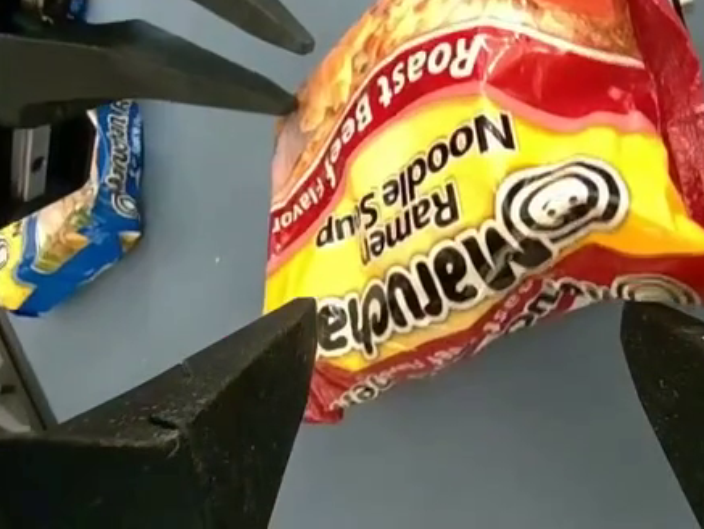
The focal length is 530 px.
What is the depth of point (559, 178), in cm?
9.2
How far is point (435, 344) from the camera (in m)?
0.116
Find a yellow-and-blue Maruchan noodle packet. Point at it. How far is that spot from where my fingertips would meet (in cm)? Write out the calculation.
Where the fingertips would meet: pixel (481, 325), depth ≈ 10.9 cm
Yellow-and-blue Maruchan noodle packet: pixel (57, 247), depth ≈ 24.7 cm
Ahead = object depth - fingertip depth = 24.7 - 10.9 = 13.8 cm
Right of the fingertips ≈ -18.7 cm
Down from the fingertips ≈ -1.3 cm
Distance = √(ahead² + right² + down²) = √(13.8² + (-18.7)² + (-1.3)²) = 23.3 cm
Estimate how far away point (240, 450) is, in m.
0.073
